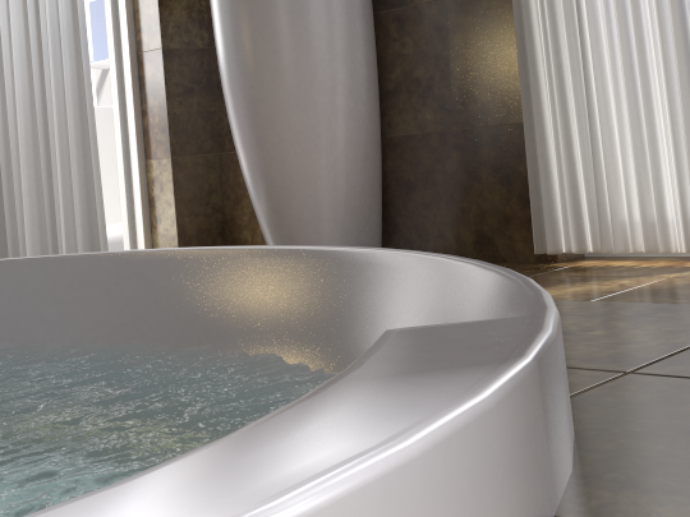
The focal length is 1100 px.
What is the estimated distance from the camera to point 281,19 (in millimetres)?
2832

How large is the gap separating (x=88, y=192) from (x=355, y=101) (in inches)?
34.0

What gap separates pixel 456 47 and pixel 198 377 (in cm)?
179

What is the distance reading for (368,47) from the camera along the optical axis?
117 inches

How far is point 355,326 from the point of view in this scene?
1.33 metres

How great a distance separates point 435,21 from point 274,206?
2.20ft

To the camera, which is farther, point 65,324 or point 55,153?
point 55,153

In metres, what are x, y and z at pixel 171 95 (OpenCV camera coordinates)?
(-0.56, -0.52, 3.53)

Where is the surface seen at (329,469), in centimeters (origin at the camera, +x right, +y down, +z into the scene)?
(-1, 8, 47)

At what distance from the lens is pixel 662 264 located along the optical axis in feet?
8.61

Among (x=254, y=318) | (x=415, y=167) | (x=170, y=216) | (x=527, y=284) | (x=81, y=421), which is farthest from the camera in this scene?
(x=170, y=216)

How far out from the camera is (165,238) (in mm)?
3607

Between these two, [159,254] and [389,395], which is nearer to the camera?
[389,395]

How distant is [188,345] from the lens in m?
1.58

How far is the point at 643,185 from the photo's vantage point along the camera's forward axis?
8.48 ft

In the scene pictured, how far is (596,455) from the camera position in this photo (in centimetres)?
76

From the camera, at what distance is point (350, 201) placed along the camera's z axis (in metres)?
2.99

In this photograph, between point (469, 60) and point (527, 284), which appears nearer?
point (527, 284)

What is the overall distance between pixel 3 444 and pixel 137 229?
8.46ft

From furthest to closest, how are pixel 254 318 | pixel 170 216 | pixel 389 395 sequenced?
1. pixel 170 216
2. pixel 254 318
3. pixel 389 395

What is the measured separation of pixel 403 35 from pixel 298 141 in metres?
0.46

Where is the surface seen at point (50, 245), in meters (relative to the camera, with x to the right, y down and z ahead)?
(-0.84, -0.04, 3.17)

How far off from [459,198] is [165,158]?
1.05 meters
